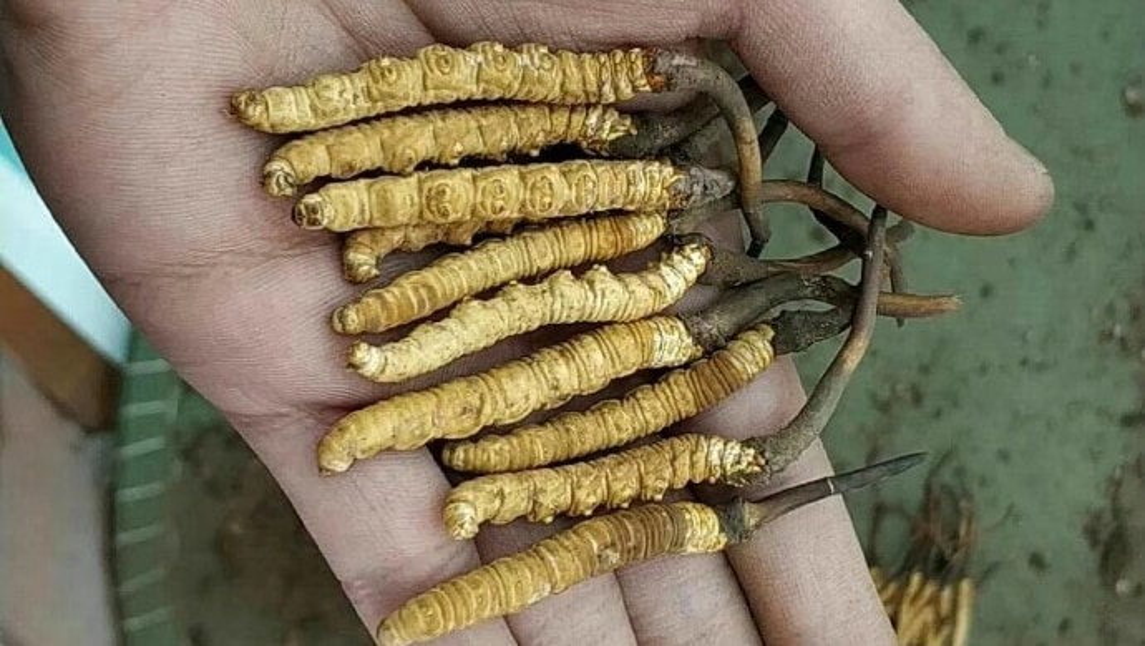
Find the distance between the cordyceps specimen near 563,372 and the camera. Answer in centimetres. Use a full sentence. Looking through the camera, the cordyceps specimen near 563,372 is about 32.2 centimetres away.
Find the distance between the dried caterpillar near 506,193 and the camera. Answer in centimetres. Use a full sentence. Looking through the camera, the dried caterpillar near 506,193 is about 31.7 centimetres away.
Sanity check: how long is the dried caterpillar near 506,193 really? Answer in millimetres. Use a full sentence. The true length of the dried caterpillar near 506,193, not its pixel size, is 59 millimetres.
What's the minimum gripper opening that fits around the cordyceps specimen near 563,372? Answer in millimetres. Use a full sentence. The real width of the cordyceps specimen near 563,372 is roughly 7 millimetres.
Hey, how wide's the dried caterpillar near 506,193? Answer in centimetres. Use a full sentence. The width of the dried caterpillar near 506,193 is 0.7 centimetres.
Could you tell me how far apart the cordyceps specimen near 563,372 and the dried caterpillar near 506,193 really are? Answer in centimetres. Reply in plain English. Straight-line distance, the cordyceps specimen near 563,372 to the dried caterpillar near 506,193: 2.6 centimetres.
